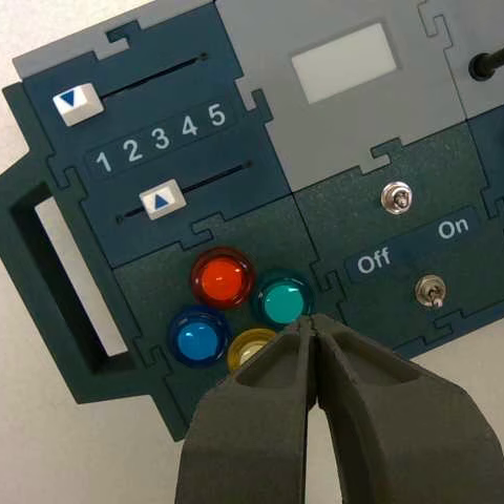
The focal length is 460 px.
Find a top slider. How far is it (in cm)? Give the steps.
Location: (78, 103)
Endpoints: (59, 112), (97, 95)
Apparent size = √((97 − 59)² + (112 − 95)²) = 42 px
True size ≈ 1.9 cm
Distance from the camera = focal length × true size ÷ apparent size = 460 × 1.9 ÷ 42 = 20.8 cm
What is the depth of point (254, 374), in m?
0.094
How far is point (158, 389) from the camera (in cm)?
23.9
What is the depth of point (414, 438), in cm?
7.1
